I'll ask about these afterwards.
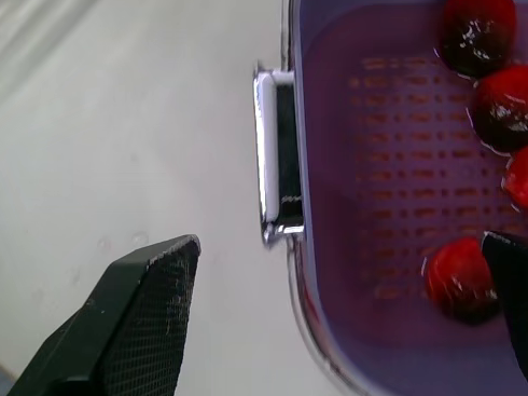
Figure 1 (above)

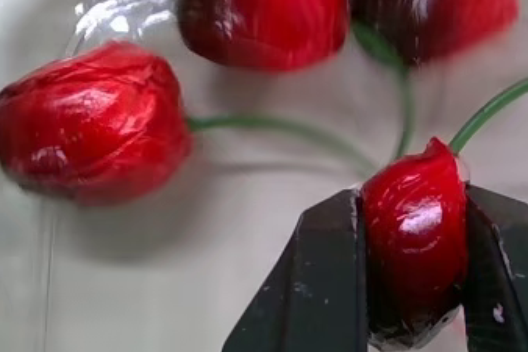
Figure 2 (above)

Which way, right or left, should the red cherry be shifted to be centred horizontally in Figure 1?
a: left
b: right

a

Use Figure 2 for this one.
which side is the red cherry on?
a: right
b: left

b

